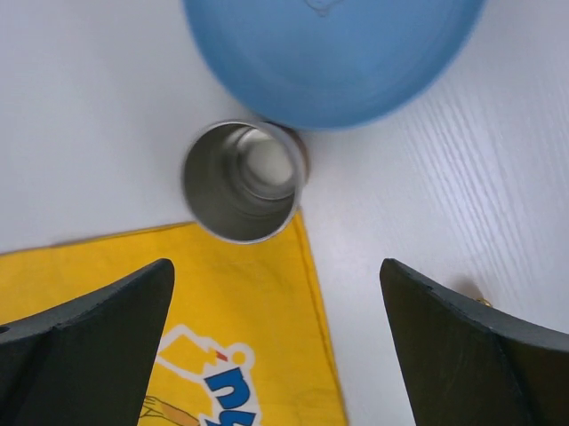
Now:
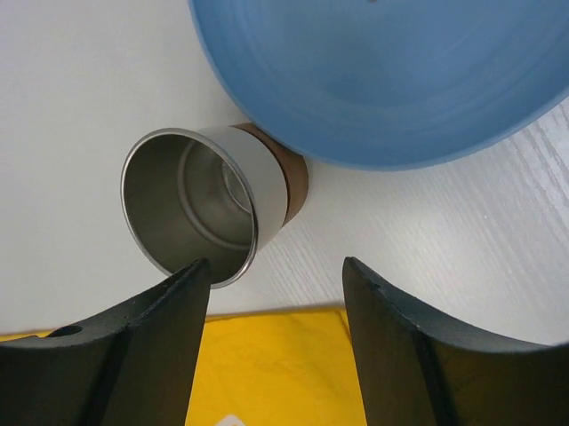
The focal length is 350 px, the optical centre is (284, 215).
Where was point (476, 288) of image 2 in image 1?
[397, 182]
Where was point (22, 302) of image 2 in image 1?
out of view
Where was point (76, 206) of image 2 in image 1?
[32, 114]
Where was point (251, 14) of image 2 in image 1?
out of view
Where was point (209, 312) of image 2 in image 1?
[169, 220]
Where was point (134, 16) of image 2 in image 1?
out of view
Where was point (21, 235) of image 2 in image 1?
out of view
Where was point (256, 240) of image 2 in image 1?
moved
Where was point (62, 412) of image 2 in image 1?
on the gripper
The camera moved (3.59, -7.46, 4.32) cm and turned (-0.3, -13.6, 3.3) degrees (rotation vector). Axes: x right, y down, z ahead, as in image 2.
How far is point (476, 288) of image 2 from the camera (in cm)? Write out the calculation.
Same point in image 1: (397, 182)
Lens distortion: small
With the camera's turn undone = (397, 182) rotated by (0.3, 13.6, -3.3) degrees = (496, 166)
Parallax in y = 166 - 288 = -122 px
Pixels from centre = 166 - 215 = -49 px
Depth = (focal length · move down - pixels from centre · move ahead) / parallax = (350 · (-7.46) - (-49) · 4.32) / (-122) = (-2611 - (-211.68)) / (-122) = -2399.32 / (-122) = 19.7 cm
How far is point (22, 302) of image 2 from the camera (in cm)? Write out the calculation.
Same point in image 1: out of view, so can't triangulate
Estimated depth ≈ 42.0 cm
